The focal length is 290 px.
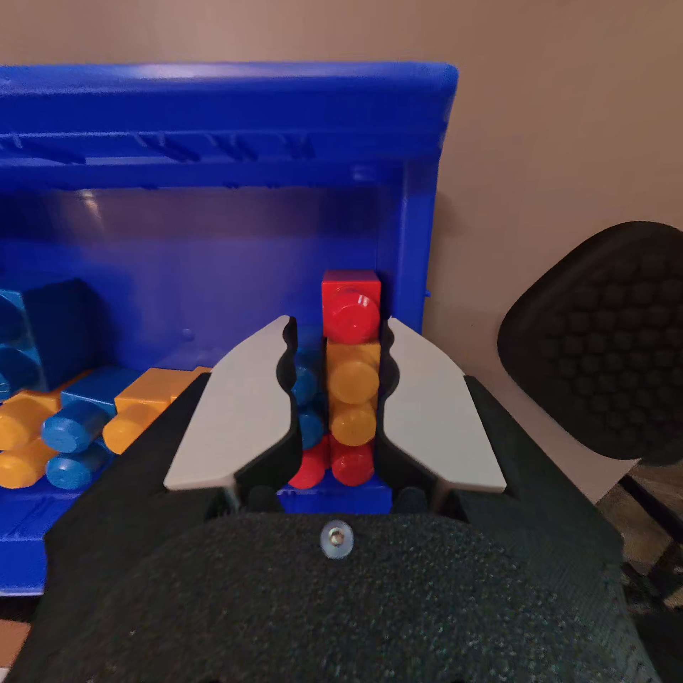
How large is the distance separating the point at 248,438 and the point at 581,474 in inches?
12.62

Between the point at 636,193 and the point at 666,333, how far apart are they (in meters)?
0.09

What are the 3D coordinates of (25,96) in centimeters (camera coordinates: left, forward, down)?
(7.8, 7.1, -6.1)

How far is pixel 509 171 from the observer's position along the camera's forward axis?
16.5 cm

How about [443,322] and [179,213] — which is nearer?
[179,213]

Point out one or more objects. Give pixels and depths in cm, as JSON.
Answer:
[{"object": "blue bin", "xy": [221, 111], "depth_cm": 7.9}]

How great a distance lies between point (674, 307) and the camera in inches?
7.01

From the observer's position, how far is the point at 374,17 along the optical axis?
0.14 meters

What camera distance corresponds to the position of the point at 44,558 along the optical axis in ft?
0.54

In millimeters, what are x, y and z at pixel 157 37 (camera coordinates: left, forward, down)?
(91, 141, -149)

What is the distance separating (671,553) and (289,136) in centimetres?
221.2

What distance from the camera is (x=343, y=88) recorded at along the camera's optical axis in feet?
0.23

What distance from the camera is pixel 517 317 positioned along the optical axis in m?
0.19

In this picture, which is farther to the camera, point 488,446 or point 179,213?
point 179,213

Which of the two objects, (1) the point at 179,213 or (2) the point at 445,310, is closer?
(1) the point at 179,213

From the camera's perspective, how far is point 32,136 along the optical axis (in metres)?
0.09

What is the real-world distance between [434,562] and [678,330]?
247mm

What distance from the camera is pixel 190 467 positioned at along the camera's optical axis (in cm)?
6.4
